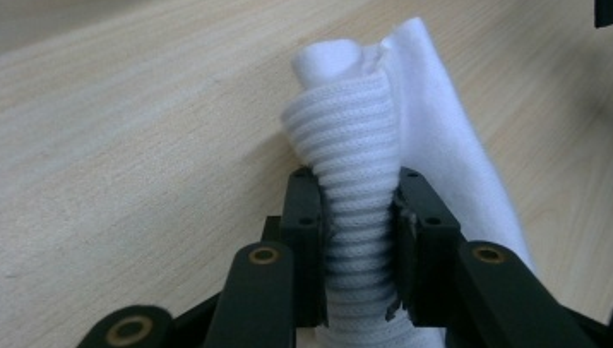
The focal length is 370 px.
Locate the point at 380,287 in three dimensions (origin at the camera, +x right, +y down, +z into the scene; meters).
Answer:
(0.018, 0.027, 0.088)

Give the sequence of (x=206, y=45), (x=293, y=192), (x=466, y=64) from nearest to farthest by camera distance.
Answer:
1. (x=293, y=192)
2. (x=206, y=45)
3. (x=466, y=64)

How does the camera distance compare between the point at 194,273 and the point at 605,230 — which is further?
the point at 605,230

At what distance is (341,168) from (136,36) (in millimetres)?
81

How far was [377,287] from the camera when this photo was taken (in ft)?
0.289

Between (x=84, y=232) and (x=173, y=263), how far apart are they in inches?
0.95

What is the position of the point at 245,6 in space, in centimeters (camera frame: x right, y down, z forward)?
(-2.2, -6.2, 13.8)

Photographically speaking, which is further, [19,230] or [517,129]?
[517,129]

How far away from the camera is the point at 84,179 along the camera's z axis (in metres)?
0.104

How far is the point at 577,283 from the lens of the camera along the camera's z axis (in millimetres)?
161

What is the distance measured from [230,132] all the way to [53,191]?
1.99 inches

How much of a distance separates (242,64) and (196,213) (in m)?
0.055

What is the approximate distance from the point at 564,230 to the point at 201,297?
16.2 cm

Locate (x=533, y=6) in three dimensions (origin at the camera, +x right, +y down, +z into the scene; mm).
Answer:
(134, -99, 210)

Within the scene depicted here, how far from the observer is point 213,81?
0.411ft

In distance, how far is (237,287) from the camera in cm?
6.1

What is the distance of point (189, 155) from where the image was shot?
0.380 feet

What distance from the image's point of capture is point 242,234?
0.115 m

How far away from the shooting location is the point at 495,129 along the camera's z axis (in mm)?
169

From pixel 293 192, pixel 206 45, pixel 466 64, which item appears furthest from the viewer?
pixel 466 64

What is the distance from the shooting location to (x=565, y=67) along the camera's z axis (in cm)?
20.5

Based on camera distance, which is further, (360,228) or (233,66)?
(233,66)

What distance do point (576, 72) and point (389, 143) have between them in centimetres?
18.6
